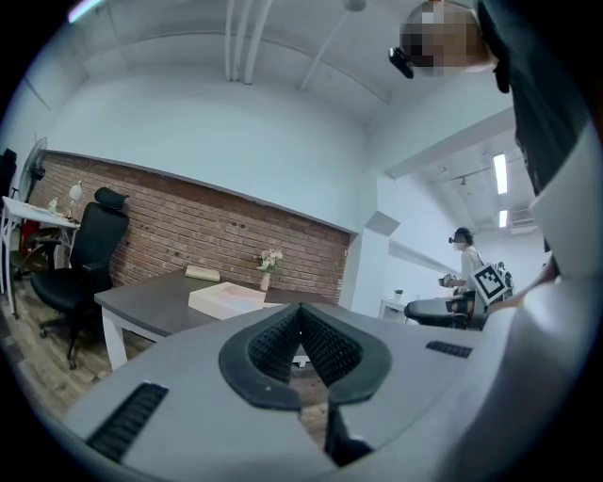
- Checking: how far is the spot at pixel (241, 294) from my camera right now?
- 72.9 centimeters
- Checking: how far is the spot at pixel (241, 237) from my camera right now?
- 110.9 centimeters
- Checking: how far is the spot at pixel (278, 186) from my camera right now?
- 112.3 centimeters
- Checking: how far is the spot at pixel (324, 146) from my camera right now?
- 135.1 centimeters
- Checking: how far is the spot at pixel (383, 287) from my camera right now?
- 163.0 centimeters
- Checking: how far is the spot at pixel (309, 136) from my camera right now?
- 129.6 centimeters
